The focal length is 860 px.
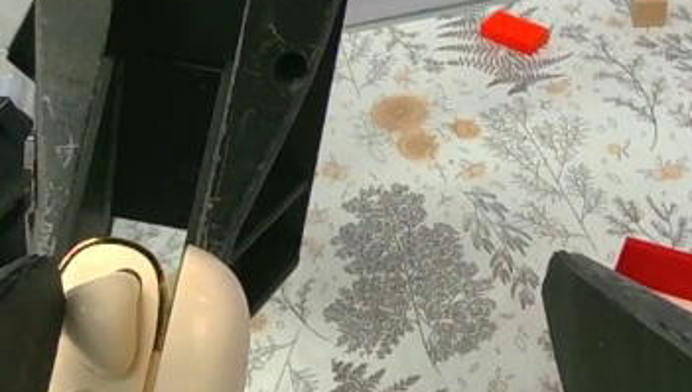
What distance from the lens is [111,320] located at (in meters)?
0.149

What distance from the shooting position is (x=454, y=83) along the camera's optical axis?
684 mm

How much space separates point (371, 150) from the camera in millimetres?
644

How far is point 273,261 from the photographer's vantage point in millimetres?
226

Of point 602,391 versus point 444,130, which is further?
point 444,130

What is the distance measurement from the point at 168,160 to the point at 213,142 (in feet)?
0.144

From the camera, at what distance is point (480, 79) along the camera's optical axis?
0.683 meters

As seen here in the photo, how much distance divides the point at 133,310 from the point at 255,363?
383 millimetres

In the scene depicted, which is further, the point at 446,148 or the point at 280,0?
the point at 446,148

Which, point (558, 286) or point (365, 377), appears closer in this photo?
point (558, 286)

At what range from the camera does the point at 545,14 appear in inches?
28.70

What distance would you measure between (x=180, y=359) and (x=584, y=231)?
459 mm

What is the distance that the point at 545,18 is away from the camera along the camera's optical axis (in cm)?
72.6

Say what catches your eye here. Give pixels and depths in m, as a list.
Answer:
- red box [675,274]: 0.503 m

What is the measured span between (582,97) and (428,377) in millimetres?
268

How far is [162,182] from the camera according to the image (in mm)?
225

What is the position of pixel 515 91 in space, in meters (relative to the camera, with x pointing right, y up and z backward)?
(0.131, 0.081, -0.667)

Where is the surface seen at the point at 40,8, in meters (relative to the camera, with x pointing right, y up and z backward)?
(-0.067, 0.041, -0.184)
